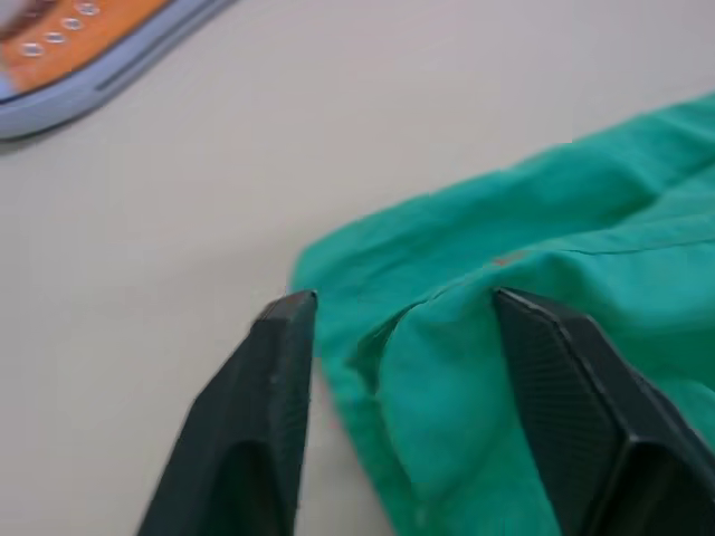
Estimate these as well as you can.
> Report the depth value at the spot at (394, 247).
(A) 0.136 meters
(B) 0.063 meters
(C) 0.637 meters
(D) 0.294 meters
A
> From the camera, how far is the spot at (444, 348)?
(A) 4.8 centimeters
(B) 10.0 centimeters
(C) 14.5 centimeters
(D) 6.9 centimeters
B
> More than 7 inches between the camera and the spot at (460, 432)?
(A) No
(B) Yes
A
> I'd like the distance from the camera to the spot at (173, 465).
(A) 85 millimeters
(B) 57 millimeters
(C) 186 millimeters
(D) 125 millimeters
B
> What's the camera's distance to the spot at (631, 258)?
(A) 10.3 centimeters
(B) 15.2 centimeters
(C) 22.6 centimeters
A
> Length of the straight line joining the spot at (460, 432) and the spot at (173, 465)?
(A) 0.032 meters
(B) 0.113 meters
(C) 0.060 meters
C
